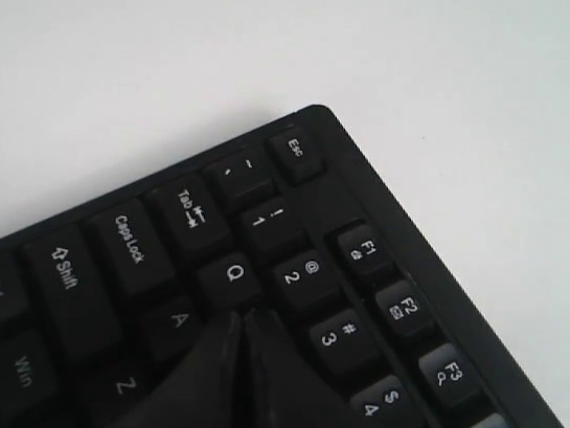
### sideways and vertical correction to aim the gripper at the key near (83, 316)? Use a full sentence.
To point right at the key near (83, 316), I need to shift 4.1cm left and 0.5cm up.

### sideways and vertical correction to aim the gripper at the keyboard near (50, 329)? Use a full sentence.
To point right at the keyboard near (50, 329), I need to shift 5.0cm left and 0.1cm up.

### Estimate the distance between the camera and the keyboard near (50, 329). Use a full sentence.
The estimated depth of the keyboard near (50, 329) from the camera is 13.6cm.

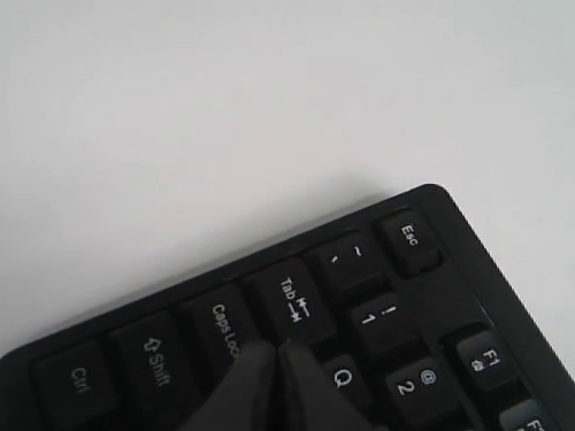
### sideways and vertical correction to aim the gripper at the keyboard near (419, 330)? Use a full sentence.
To point right at the keyboard near (419, 330), I need to shift 3.8cm right and 0.2cm up.

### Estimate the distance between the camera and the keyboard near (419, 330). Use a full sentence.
The estimated depth of the keyboard near (419, 330) from the camera is 14.9cm.

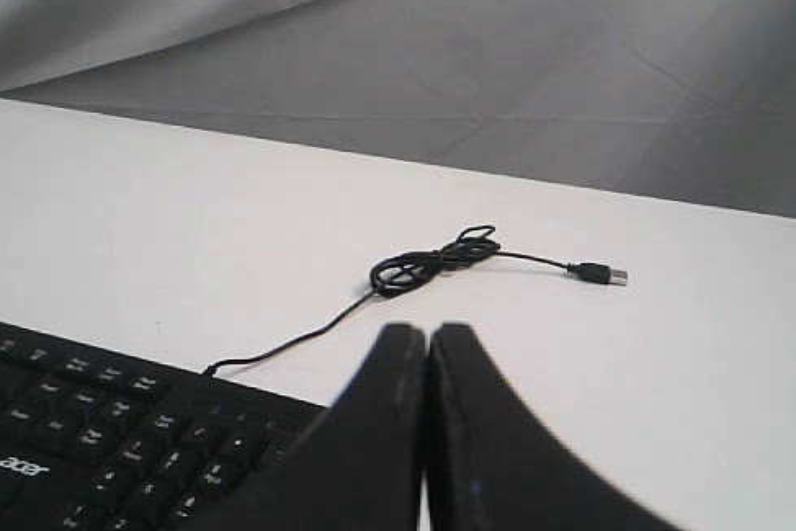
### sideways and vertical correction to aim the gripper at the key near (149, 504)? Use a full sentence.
To point right at the key near (149, 504), I need to shift 10.5cm left and 15.2cm down.

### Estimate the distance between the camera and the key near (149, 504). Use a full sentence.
The estimated depth of the key near (149, 504) from the camera is 32.1cm.

